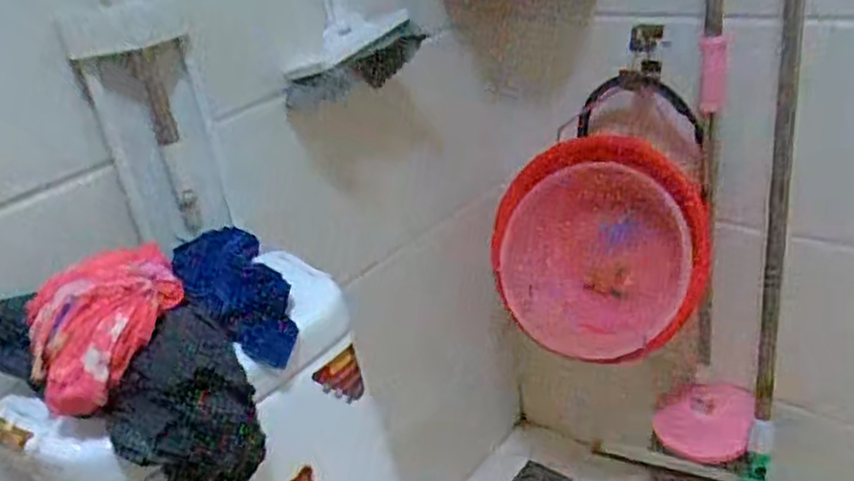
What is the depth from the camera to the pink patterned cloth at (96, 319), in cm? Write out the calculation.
Edge pixels: (159, 246), (44, 401)
True size parallel to the image plane ≈ 16.3 cm
Size in pixels = √((159 - 44)² + (401 - 246)²) = 193 px
Focal length ≈ 730 px
Distance from the camera = focal length · true size / size in pixels = 730 · 16.3 / 193 = 61.7 cm
